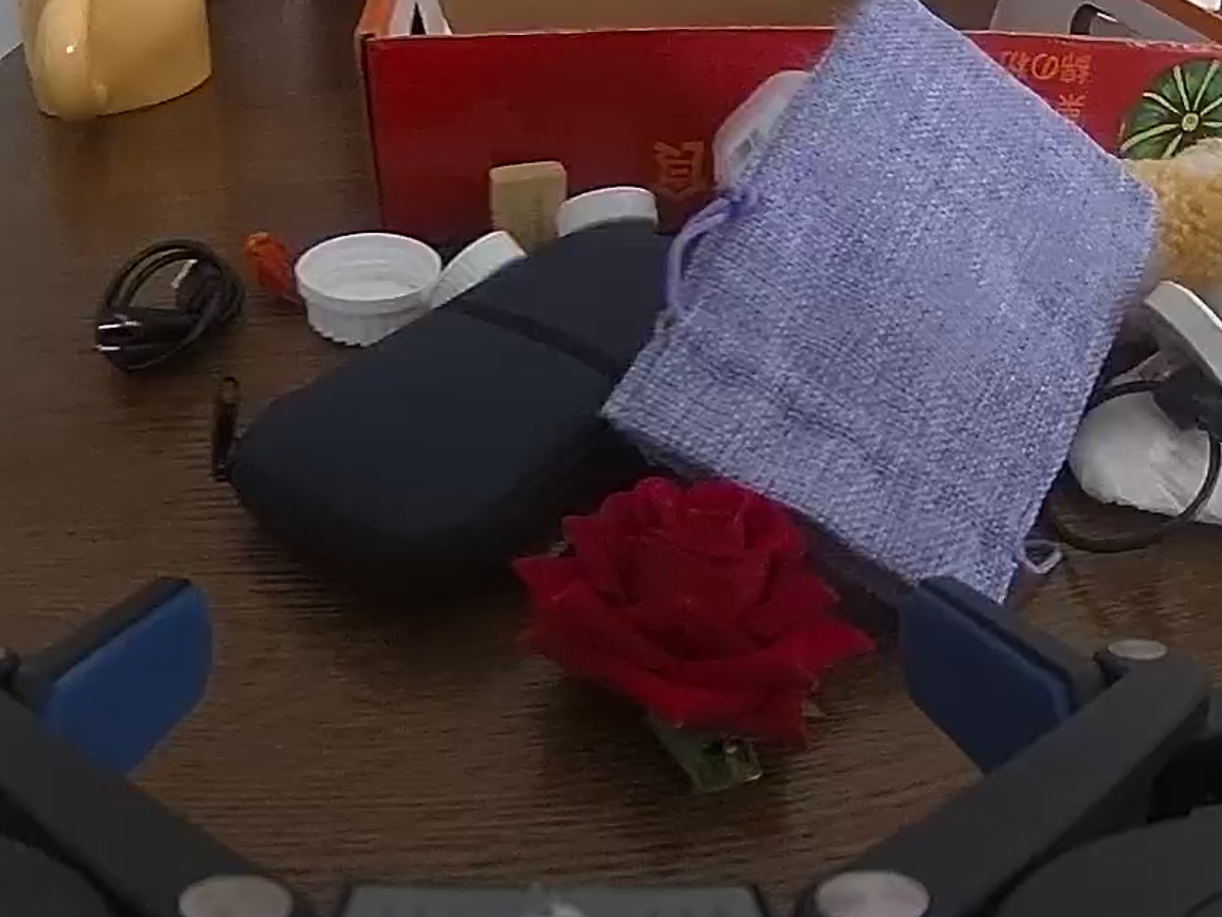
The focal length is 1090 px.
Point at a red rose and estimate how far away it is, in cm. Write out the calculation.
Location: (690, 609)
Edge pixels: (561, 530), (829, 674)
Size in the image = sqrt((829 - 561)**2 + (674 - 530)**2) = 304 px
Actual size ~ 5.3 cm
Depth = focal length * actual size / size in the image = 1090 * 5.3 / 304 = 19.0 cm
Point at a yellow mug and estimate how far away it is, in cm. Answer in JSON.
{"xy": [115, 19], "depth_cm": 46.2}
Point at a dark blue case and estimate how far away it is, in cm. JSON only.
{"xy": [421, 427], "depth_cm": 22.1}
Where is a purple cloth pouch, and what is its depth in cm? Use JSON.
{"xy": [901, 296], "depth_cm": 22.5}
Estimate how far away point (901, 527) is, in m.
0.200
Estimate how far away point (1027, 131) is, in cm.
25.0
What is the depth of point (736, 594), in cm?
17.6
